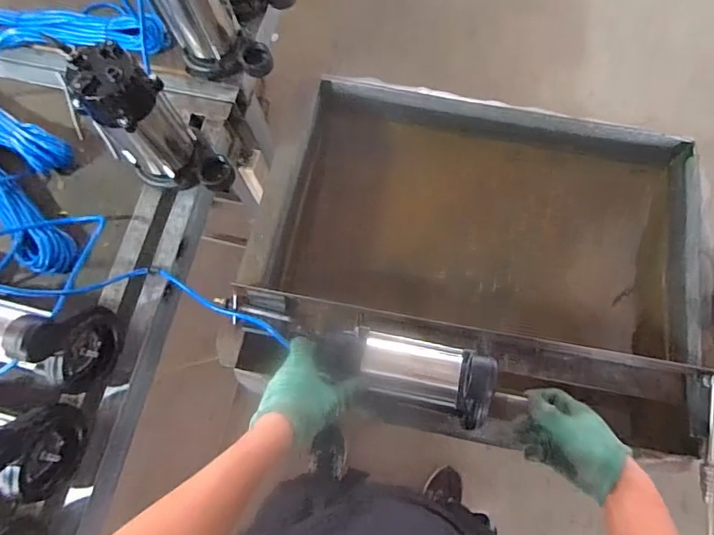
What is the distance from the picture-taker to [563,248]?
97.6 cm

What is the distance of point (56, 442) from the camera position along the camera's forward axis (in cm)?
68.5

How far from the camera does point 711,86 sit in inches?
72.23

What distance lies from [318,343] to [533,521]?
112.0 cm

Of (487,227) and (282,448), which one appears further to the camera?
(487,227)

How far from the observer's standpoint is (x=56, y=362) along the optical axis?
2.140ft

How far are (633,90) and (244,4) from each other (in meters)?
1.525

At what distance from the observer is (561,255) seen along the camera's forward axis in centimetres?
97.6

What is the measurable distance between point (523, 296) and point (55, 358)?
2.623 feet

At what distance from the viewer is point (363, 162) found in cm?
93.1

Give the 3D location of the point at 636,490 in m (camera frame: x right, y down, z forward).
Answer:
(0.307, 0.245, 0.503)

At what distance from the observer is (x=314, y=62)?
199.7 cm

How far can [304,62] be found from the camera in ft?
6.549

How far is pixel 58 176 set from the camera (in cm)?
87.5

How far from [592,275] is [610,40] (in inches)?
61.34

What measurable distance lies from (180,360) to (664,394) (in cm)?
134.4

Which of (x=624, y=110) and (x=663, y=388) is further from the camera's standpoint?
(x=624, y=110)

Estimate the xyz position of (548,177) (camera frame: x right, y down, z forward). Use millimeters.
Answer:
(400, -188, 967)

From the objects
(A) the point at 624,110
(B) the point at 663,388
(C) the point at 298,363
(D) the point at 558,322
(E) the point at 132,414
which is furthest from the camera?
(A) the point at 624,110

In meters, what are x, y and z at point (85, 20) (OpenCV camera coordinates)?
(-0.498, -0.455, 0.915)

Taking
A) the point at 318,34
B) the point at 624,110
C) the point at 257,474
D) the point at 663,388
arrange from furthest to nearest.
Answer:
1. the point at 318,34
2. the point at 624,110
3. the point at 663,388
4. the point at 257,474

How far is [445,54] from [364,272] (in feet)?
4.808

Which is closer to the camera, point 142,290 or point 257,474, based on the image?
point 257,474
